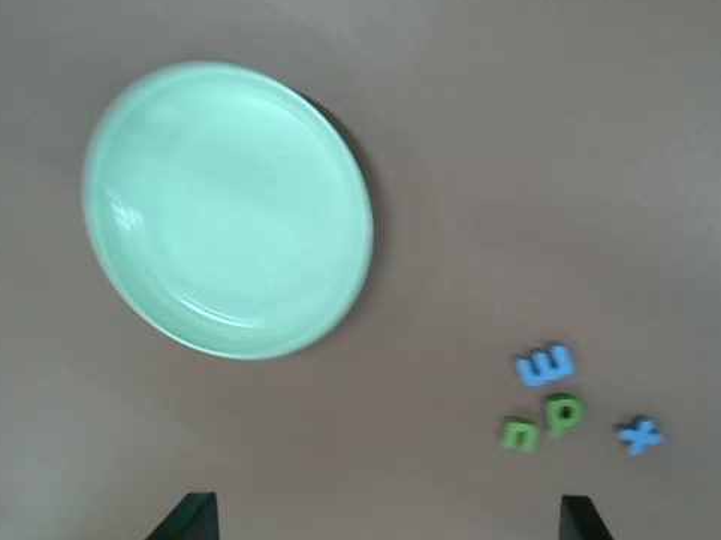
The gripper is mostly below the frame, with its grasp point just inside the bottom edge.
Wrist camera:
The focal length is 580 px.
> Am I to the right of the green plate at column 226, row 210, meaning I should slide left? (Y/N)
Y
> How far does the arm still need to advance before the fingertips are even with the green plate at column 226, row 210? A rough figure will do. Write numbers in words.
twenty-six centimetres
